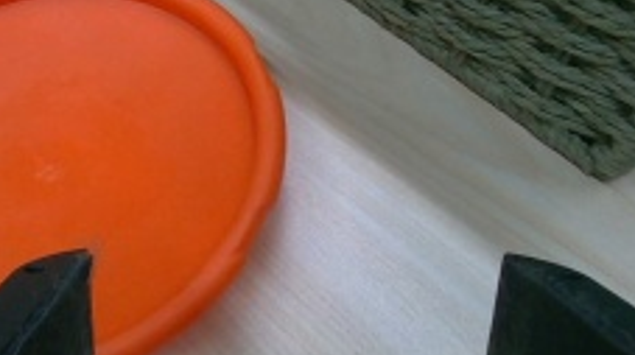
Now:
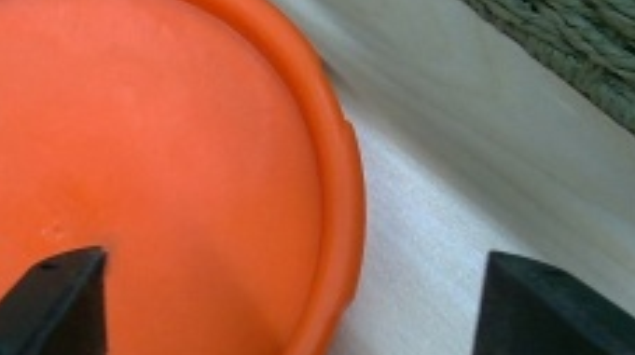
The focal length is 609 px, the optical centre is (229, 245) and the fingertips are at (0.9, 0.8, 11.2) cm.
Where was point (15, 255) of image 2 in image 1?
[14, 193]
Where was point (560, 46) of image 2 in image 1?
[435, 40]
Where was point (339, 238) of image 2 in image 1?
[266, 161]
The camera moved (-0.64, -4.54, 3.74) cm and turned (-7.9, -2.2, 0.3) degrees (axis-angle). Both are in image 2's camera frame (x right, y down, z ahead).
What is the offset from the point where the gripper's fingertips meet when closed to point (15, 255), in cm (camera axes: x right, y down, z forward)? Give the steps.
Same point in image 1: (14, 193)
Lens distortion: small
Corrected for the turn = (14, 193) rotated by (7.9, 2.2, -0.3) degrees = (35, 109)
Parallax in y = 109 - 255 = -146 px
Pixels from centre = 109 - 245 = -136 px
Depth = (focal length · move down - pixels from centre · move ahead) / parallax = (609 · (-4.54) - (-136) · 3.74) / (-146) = (-2764.86 - (-508.64)) / (-146) = -2256.22 / (-146) = 15.5 cm
Right of the camera = (x - centre x) · depth / focal length = (15 - 229) · 15.5 / 609 = -5.4 cm
Down from the camera = (y - centre y) · depth / focal length = (255 - 245) · 15.5 / 609 = 0.3 cm
Offset = (right, down, depth) - fingertips = (-5.4, 0.3, 15.5) - (0.9, 0.8, 11.2) = (-6.3, -0.5, 4.3) cm
If I closed now, would that point be between the fingertips? no
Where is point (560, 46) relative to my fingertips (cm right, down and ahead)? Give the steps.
Same point in image 1: (435, 40)
Lens distortion: small
Corrected for the turn = (435, 40) rotated by (7.9, 2.2, -0.3) degrees = (473, -64)
Parallax in y = -64 - 46 = -110 px
Pixels from centre = -64 - 245 = -309 px
Depth = (focal length · move down - pixels from centre · move ahead) / parallax = (609 · (-4.54) - (-309) · 3.74) / (-110) = (-2764.86 - (-1155.66)) / (-110) = -1609.2 / (-110) = 14.6 cm
Right of the camera = (x - centre x) · depth / focal length = (560 - 229) · 14.6 / 609 = 7.9 cm
Down from the camera = (y - centre y) · depth / focal length = (46 - 245) · 14.6 / 609 = -4.8 cm
Offset = (right, down, depth) - fingertips = (7.9, -4.8, 14.6) - (0.9, 0.8, 11.2) = (7.0, -5.6, 3.4) cm
If I closed now, would that point be between the fingertips? no
